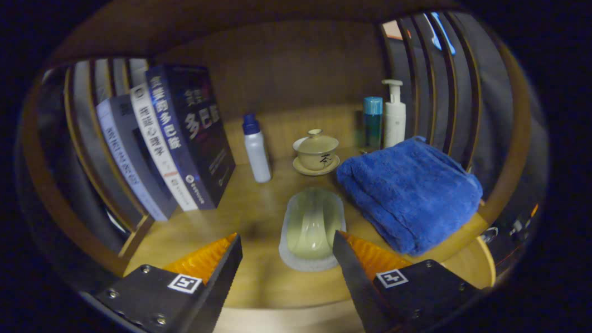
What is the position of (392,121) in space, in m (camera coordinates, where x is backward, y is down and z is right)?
(-0.313, -0.101, 0.189)

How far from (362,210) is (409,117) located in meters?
0.25

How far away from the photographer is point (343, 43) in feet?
0.96

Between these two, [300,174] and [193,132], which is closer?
[193,132]

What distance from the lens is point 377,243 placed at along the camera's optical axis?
0.18 metres

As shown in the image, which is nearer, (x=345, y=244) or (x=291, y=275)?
(x=345, y=244)

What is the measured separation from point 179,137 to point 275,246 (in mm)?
201

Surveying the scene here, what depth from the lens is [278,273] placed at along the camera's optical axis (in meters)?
0.16

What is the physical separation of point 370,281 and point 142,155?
32.2 cm

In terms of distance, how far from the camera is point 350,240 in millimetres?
123

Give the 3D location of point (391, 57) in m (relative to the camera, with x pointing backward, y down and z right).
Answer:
(-0.286, -0.269, 0.210)

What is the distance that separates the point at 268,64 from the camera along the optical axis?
309mm

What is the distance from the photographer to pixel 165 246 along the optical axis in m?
0.19

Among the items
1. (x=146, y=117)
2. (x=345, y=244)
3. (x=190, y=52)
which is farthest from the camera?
(x=190, y=52)

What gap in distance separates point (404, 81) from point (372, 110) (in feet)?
0.40

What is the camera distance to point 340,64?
0.32 metres

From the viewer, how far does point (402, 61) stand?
10.63 inches

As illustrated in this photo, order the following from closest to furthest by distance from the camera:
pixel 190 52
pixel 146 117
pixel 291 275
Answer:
1. pixel 291 275
2. pixel 146 117
3. pixel 190 52

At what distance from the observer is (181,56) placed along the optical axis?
26.1 cm

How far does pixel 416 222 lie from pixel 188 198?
0.31m

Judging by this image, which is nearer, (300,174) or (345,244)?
(345,244)

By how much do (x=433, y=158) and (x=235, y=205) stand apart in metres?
0.32

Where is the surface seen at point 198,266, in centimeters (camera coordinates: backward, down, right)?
(-8.1, 6.8, -5.7)
